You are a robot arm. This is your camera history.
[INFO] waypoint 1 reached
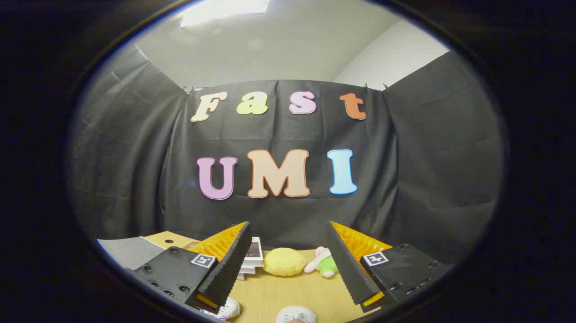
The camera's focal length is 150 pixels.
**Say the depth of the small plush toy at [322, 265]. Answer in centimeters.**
around 39.6 centimetres

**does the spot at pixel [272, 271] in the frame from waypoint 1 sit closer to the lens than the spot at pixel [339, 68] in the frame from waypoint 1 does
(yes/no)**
yes

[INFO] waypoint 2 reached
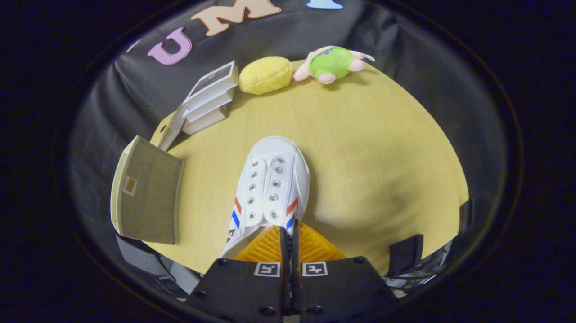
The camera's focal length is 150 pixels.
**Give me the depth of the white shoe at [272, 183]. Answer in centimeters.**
around 15.7 centimetres

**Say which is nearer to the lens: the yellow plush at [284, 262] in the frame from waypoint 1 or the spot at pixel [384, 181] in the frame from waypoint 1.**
the yellow plush at [284, 262] in the frame from waypoint 1

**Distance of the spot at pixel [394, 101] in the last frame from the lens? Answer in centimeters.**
around 25.7 centimetres

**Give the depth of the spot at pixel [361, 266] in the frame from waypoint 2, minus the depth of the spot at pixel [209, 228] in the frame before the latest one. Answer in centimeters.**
-74.5 centimetres

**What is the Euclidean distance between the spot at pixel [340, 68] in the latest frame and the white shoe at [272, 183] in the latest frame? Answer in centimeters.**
around 33.5 centimetres

